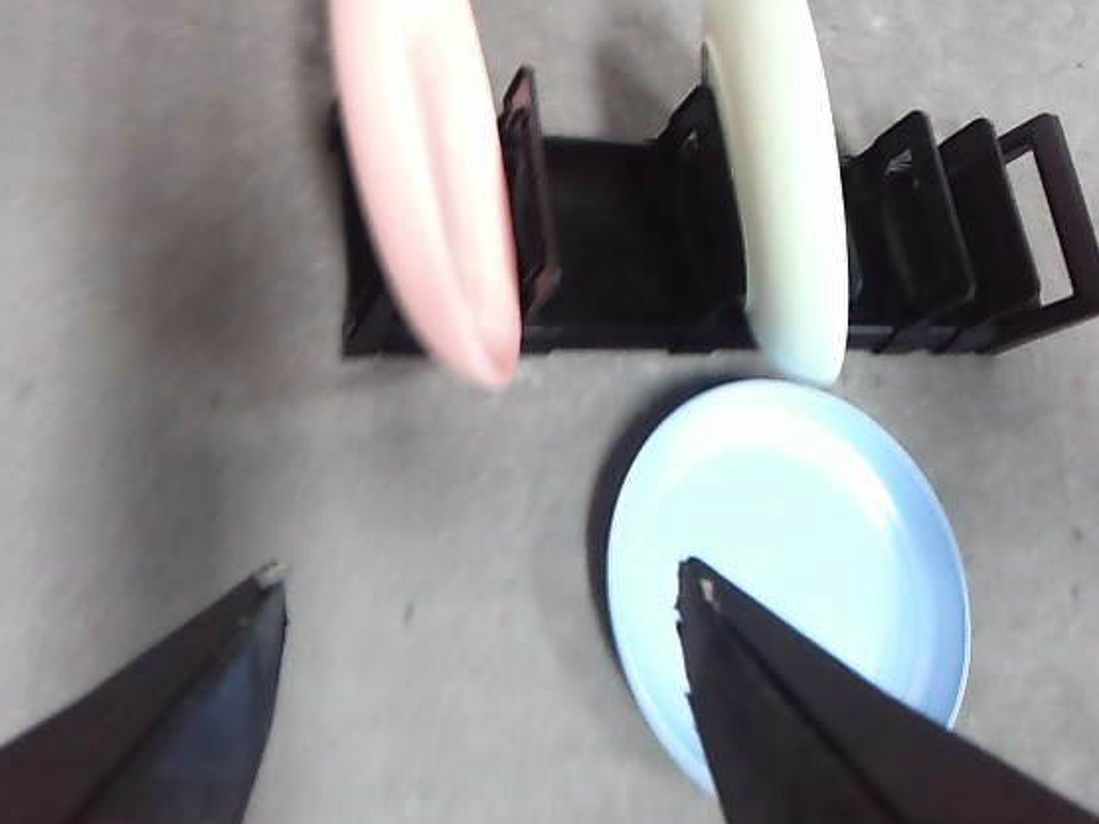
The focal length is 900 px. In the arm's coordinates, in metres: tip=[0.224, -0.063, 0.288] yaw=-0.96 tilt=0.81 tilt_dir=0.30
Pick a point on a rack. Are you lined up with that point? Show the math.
Rack: at (627, 253)
Going straight down, the gripper lands at: (280, 700)
Error right in the image ~ 0.155 m
Error up in the image ~ 0.218 m
Image right, in the arm's axes = (cos(yaw), sin(yaw)) = (cos(-0.96), sin(-0.96)) = (0.574, -0.819)
Image up, in the arm's axes = (-sin(yaw), cos(yaw)) = (0.819, 0.574)
Move = error right * image right + error up * image up = 0.155 * (0.574, -0.819) + 0.218 * (0.819, 0.574) = (0.268, -0.002) m
New position = tip + move = (0.224, -0.063) + (0.268, -0.002) = (0.492, -0.065) m
Distance to move = sqrt(0.268**2 + (-0.002)**2) = 0.268 m
Lined up (within 0.02 m)? 0.268 >= 0.02, so no
